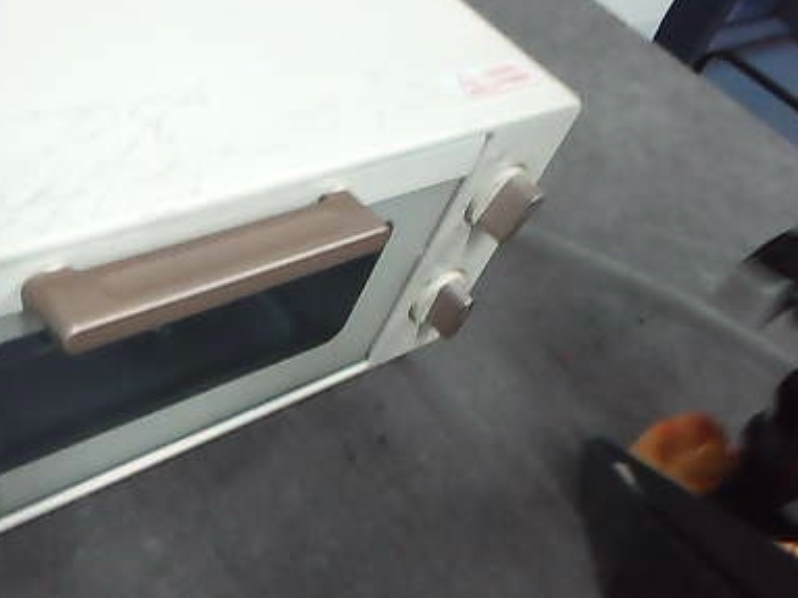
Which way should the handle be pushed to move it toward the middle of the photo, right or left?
right
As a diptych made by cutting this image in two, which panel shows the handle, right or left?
left
